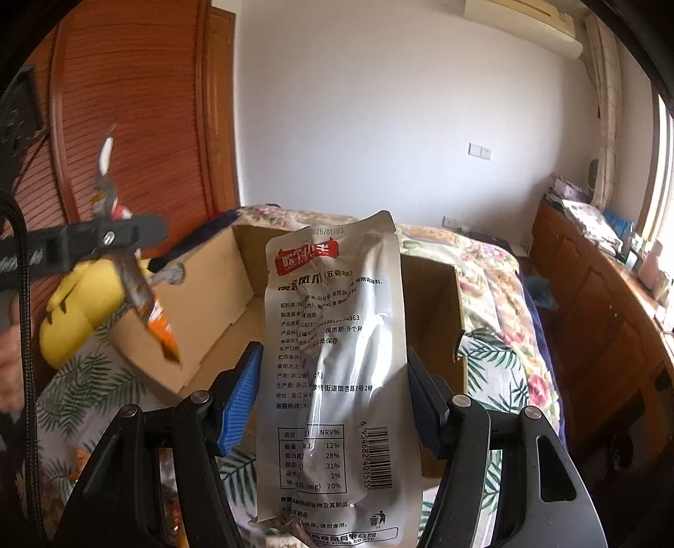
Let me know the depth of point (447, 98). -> The camera is 1.322 m from point (447, 98).
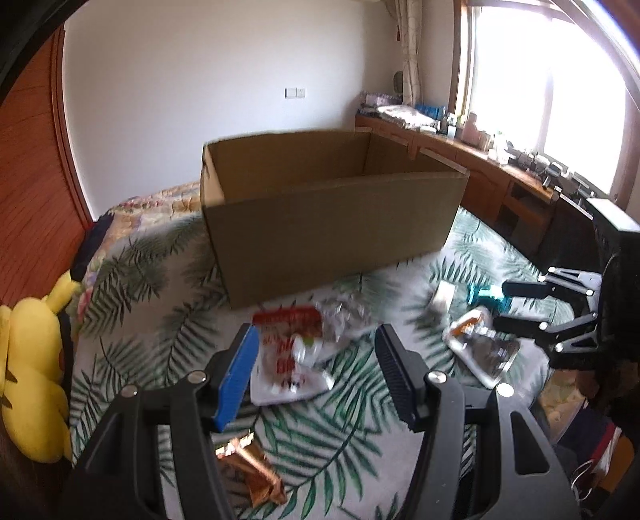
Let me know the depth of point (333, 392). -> The camera is 0.183 m from point (333, 392).
